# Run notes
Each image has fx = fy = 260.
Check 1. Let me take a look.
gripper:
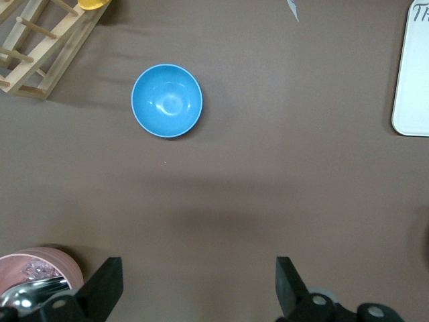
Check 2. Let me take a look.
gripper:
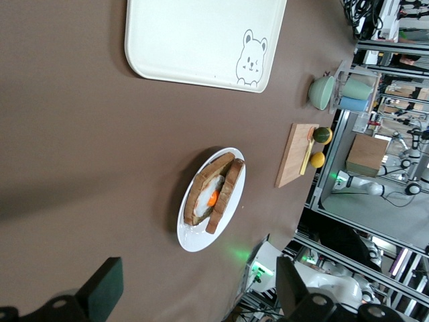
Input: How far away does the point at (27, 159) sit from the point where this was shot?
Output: 24.6 cm
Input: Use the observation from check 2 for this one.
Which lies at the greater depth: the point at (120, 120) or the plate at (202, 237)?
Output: the plate at (202, 237)
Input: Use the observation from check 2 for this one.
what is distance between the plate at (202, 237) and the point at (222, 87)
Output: 30.9 cm
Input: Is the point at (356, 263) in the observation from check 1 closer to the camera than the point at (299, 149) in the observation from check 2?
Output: yes
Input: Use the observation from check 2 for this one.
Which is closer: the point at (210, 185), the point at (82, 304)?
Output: the point at (82, 304)
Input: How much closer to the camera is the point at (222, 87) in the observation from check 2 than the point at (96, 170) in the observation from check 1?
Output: 10.9 cm
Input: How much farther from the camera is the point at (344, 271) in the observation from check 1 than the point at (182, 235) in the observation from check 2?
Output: 9.4 cm
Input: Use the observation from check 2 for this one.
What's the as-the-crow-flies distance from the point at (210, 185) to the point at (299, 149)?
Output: 67.0 cm
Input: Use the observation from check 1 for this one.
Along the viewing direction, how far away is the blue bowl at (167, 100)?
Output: 52.6 cm
